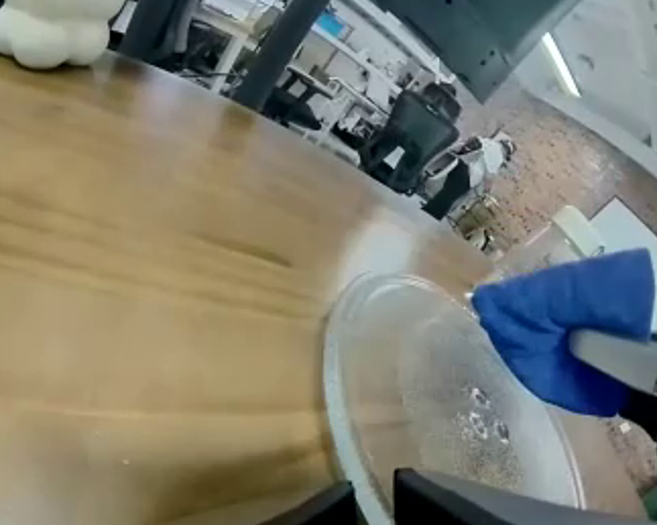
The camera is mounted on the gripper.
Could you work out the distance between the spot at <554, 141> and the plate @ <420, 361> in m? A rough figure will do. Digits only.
4.7

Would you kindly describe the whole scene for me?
A clear, round dish with some droplets or specks on it is at a wooden table, with dark gripper fingers at the bottom edge and a blue cloth held at the right. Behind the table is a cluttered workspace with desks and a dark office chair. The view is tilted.

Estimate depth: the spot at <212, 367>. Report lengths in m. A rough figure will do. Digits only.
0.1

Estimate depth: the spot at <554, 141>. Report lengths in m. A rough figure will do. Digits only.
3.5

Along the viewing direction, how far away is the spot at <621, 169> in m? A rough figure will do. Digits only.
2.7

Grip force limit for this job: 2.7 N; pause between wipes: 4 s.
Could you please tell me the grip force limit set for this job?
2.7 N

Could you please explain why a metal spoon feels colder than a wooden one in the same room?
Metal conducts heat away from your hand faster than wood does.

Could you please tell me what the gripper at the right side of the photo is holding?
A blue cloth

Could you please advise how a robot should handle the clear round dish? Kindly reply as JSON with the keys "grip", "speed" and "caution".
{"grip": "hold the rim gently but securely", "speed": "slow and steady", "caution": "it may be slippery or breakable, so avoid knocking or squeezing it hard"}

